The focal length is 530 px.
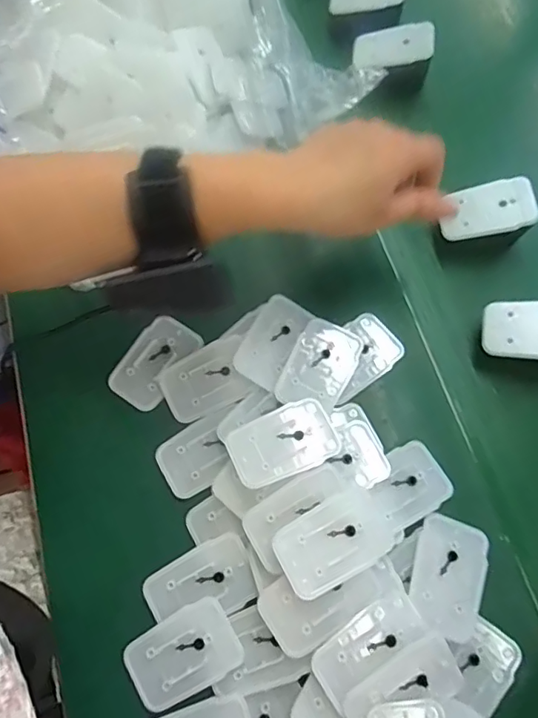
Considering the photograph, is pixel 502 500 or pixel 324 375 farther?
pixel 502 500

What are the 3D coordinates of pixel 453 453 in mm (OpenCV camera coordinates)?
(130, 67, 374)

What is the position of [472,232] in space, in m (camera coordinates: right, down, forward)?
(0.155, -0.096, 0.403)

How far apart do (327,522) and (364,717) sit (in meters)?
0.10

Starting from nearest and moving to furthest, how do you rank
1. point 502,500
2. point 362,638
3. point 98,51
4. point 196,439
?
point 362,638 → point 196,439 → point 98,51 → point 502,500

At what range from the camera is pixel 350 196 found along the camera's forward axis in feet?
1.00

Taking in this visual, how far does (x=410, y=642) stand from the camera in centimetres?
30.6

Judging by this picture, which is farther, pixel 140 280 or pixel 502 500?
pixel 502 500

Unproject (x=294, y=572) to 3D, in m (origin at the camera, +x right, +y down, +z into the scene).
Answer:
(0.015, 0.126, 0.314)

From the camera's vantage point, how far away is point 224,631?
1.061ft

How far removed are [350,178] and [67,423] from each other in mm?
282

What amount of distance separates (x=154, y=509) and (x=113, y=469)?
47mm

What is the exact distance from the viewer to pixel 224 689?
31.7cm

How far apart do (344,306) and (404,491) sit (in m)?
0.17

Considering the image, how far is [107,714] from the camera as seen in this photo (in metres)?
0.38

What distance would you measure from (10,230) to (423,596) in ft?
1.04

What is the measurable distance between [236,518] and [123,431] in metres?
0.14

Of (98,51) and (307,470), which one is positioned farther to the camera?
(98,51)

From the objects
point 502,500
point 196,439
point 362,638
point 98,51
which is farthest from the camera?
point 502,500

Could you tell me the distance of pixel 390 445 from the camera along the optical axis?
0.37 metres

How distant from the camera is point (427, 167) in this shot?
0.33 m

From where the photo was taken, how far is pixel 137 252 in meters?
0.31

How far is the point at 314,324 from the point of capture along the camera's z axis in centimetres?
39.1
